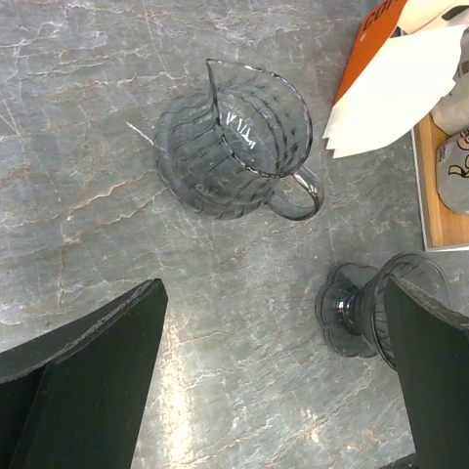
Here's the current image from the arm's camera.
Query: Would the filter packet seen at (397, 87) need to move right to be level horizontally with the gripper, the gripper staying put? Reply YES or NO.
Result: NO
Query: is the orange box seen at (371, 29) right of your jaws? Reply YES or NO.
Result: YES
